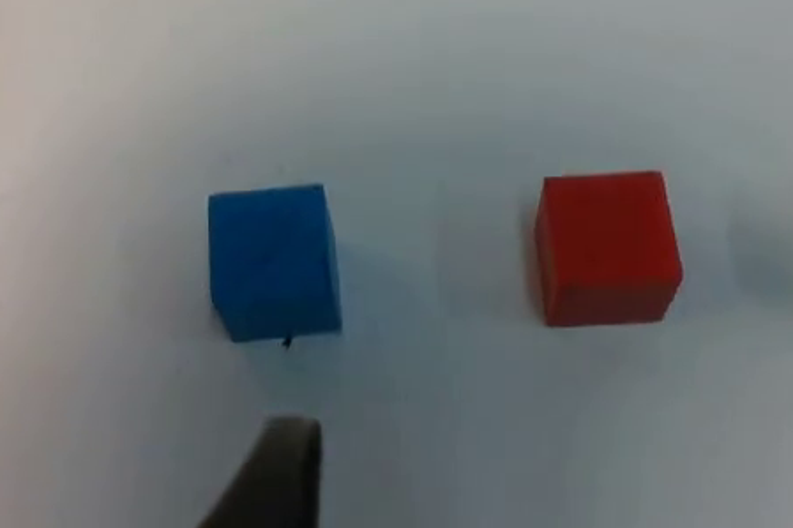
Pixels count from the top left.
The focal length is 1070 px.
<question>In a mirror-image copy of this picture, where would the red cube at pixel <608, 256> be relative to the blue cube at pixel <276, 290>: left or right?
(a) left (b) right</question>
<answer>(a) left</answer>
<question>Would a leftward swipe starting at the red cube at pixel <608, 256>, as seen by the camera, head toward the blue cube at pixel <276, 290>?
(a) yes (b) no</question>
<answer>(a) yes</answer>
